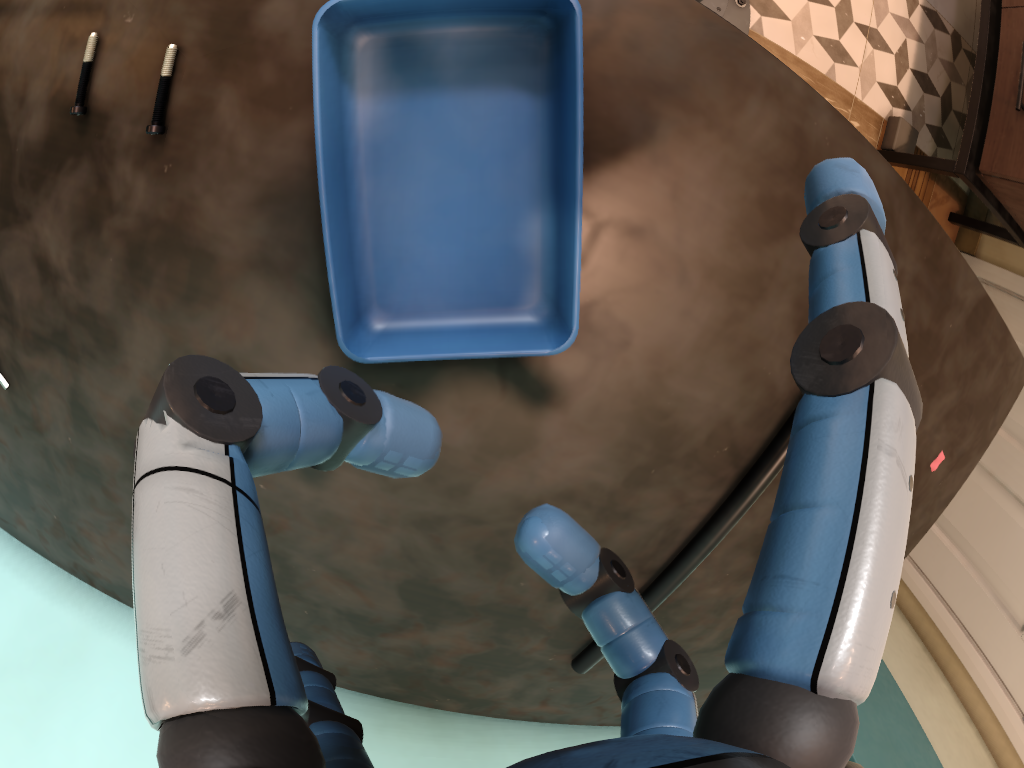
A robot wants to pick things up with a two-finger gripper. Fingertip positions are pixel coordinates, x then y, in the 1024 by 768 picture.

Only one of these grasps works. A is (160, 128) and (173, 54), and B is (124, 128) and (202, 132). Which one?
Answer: B

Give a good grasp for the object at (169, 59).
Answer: [[130, 98], [203, 94]]

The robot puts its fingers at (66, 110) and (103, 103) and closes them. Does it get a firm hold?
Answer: Yes

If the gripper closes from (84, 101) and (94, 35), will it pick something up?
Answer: No

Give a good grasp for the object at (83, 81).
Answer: [[68, 81], [107, 80]]

